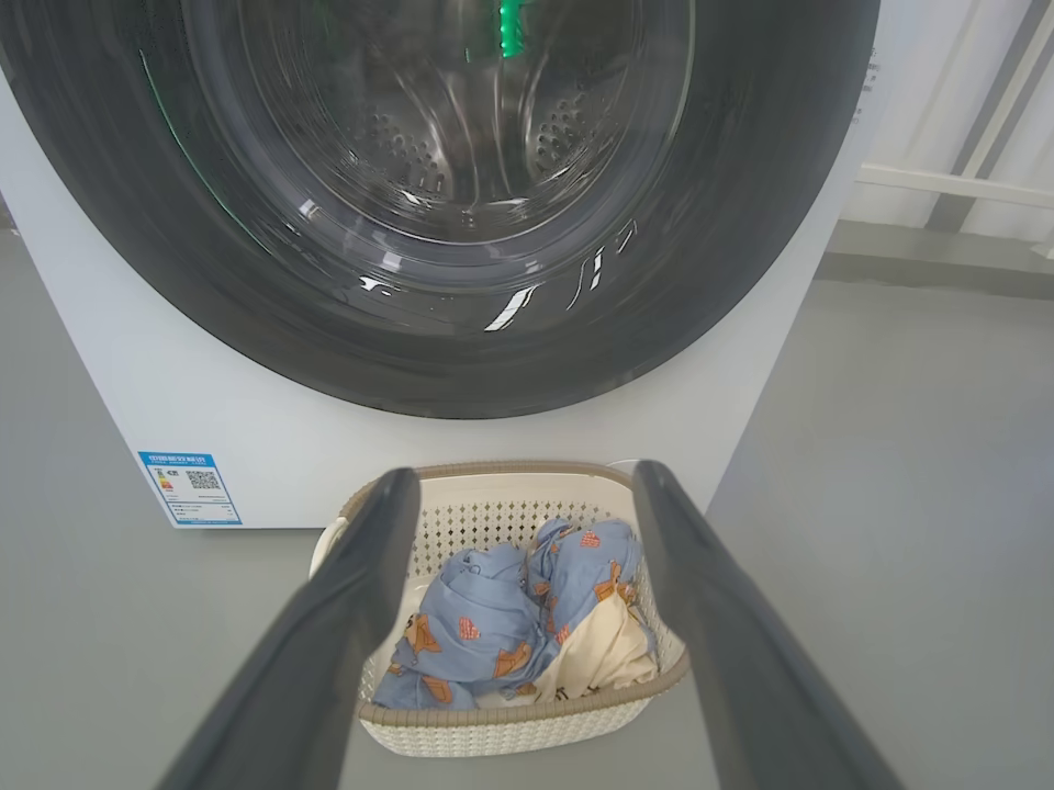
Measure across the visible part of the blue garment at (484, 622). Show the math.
True size ≈ 13.0 cm
Endpoints: (393, 655), (536, 604)
Size in the image = √((536 - 393)² + (655 - 604)²) = 152 px
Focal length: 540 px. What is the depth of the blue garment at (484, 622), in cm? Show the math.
Distance = focal length × true size / size in the image = 540 × 13.0 / 152 = 46.2 cm
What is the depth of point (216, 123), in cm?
32.6
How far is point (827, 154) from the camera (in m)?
0.315
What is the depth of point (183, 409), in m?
0.450
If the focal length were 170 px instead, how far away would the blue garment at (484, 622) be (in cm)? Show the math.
Distance = focal length × true size / size in the image = 170 × 13.0 / 152 = 14.5 cm
